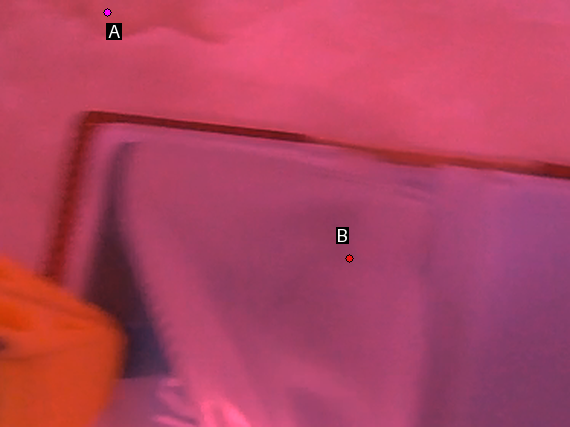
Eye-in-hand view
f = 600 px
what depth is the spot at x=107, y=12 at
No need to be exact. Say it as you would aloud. sixteen centimetres
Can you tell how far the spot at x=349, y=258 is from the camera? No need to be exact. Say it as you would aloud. twelve centimetres
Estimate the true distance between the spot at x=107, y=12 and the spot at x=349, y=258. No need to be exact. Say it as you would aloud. nine centimetres
